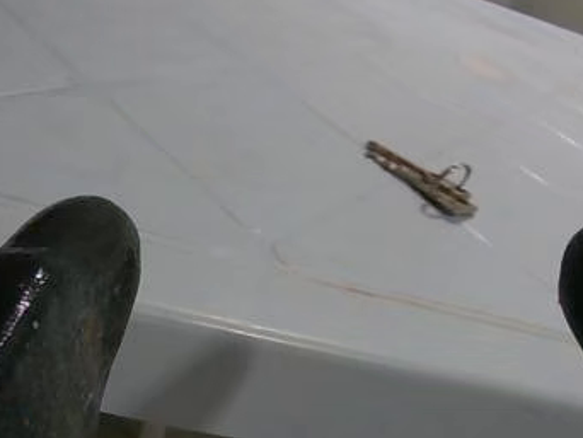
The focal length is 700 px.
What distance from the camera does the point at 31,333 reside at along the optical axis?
0.07 meters

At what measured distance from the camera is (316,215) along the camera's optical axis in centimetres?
27.5

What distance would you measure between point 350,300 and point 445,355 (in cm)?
3.6

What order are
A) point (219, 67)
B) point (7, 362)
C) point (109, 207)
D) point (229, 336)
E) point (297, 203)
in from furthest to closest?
point (219, 67) > point (297, 203) > point (229, 336) > point (109, 207) > point (7, 362)

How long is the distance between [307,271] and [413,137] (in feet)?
0.56

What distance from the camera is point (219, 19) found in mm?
449

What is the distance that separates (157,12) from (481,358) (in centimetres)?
29.2

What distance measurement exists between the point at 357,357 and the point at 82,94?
0.539 feet

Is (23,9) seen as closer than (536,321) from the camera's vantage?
No

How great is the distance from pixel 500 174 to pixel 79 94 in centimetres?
22.6

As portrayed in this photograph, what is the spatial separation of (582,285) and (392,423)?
0.14 metres

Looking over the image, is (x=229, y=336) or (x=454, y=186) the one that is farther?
(x=454, y=186)

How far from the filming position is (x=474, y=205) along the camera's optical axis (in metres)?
0.33

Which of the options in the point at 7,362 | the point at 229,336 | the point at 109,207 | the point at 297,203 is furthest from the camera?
the point at 297,203

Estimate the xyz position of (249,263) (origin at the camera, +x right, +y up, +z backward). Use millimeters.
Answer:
(-14, -15, -233)

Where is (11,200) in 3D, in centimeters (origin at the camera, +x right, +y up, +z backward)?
(-8.7, 0.6, -21.7)

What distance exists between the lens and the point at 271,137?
1.054ft

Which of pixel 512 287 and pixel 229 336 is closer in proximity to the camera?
pixel 229 336

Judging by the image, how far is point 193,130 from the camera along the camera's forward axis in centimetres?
29.9

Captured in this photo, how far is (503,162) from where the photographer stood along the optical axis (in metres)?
0.40

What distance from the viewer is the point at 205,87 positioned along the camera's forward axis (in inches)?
13.53

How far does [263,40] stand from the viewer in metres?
0.44

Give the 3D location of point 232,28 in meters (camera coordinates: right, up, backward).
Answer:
(-0.038, 0.123, -0.441)
